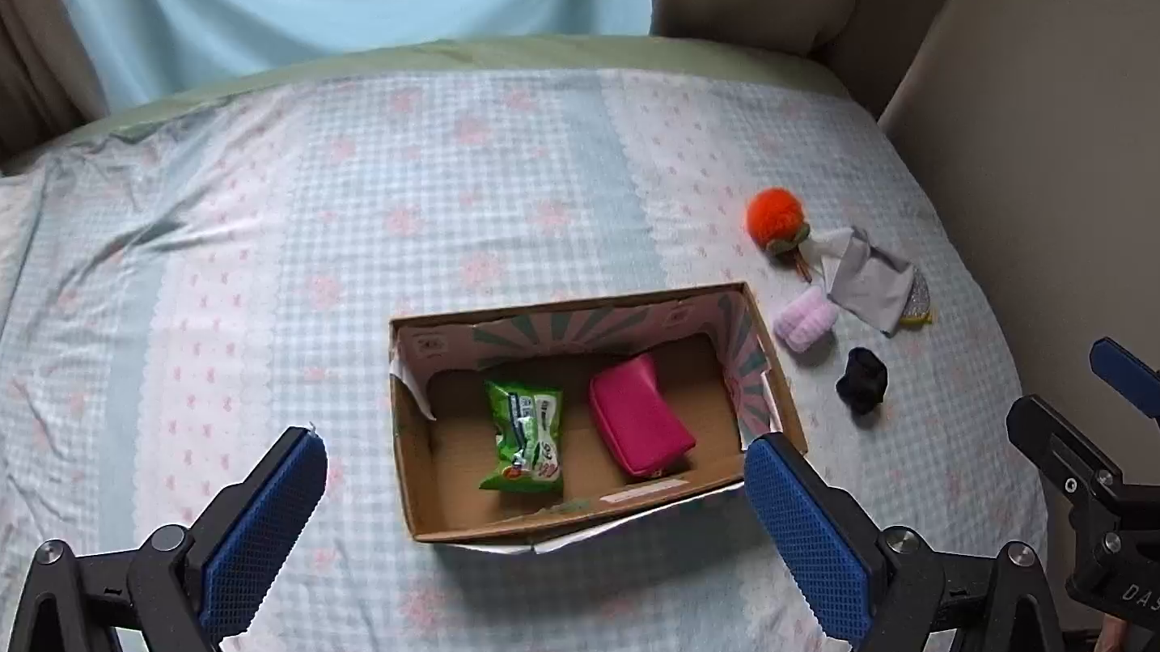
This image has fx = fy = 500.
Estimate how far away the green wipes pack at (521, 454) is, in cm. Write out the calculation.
Actual size ≈ 9.2 cm
Edge pixels: (520, 493), (525, 386)
Size in pixels = √((525 - 520)² + (493 - 386)²) = 107 px
Depth = focal length · actual size / size in pixels = 500 · 9.2 / 107 = 43.0 cm
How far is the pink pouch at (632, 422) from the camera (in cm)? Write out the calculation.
Actual size ≈ 6.4 cm
Edge pixels: (603, 439), (667, 403)
Size in pixels = √((667 - 603)² + (439 - 403)²) = 73 px
Depth = focal length · actual size / size in pixels = 500 · 6.4 / 73 = 43.8 cm
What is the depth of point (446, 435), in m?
0.433
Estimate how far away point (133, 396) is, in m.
0.419
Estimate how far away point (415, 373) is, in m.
0.414
